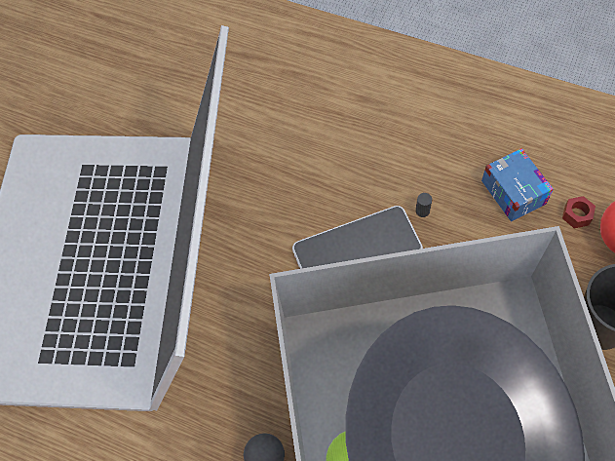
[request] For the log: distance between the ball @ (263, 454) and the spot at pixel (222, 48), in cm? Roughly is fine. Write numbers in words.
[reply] forty-two centimetres
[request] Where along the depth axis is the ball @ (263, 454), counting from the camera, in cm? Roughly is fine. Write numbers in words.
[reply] seventy-four centimetres
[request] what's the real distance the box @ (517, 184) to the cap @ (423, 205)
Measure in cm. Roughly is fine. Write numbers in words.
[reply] eleven centimetres
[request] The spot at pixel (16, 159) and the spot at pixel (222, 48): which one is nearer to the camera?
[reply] the spot at pixel (222, 48)
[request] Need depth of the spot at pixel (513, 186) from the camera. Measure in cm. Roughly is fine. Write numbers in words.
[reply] eighty-seven centimetres
